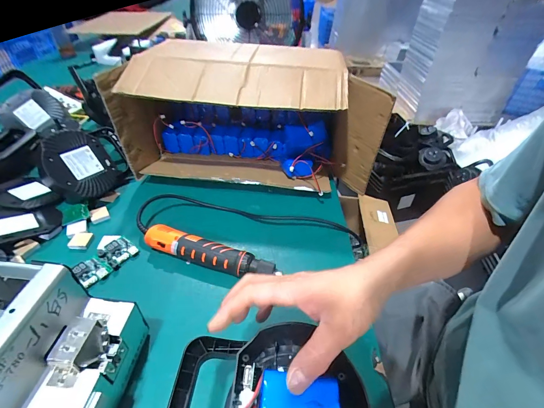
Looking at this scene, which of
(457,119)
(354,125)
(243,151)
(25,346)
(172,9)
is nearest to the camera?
(25,346)

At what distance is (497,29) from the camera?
6.313 feet

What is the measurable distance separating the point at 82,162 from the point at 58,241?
0.159 m

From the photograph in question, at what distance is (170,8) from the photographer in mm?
1628

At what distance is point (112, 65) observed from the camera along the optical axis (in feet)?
4.466

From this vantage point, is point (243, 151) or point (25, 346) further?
point (243, 151)

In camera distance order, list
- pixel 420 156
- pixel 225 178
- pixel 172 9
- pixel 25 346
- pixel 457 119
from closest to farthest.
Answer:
1. pixel 25 346
2. pixel 225 178
3. pixel 420 156
4. pixel 172 9
5. pixel 457 119

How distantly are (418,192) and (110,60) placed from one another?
1736mm

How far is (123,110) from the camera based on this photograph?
541 millimetres

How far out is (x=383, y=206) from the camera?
4.047 feet

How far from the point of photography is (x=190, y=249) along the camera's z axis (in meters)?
0.447

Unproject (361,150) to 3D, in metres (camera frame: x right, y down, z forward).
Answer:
(0.182, -0.108, 0.555)

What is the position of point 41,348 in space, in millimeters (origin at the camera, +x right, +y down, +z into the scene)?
(-238, 149, 283)

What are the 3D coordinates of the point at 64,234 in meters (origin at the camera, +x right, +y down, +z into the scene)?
(-0.385, 0.057, 0.507)

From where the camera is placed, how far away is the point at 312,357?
229 mm

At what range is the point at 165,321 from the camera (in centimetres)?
39.7

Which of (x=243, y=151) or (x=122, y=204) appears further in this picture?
(x=243, y=151)

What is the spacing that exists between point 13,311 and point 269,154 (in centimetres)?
54.1

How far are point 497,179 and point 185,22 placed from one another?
4.797ft

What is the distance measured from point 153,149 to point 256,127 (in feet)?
0.885

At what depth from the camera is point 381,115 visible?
0.474 metres

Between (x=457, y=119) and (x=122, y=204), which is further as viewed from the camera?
(x=457, y=119)

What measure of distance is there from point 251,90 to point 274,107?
0.165ft
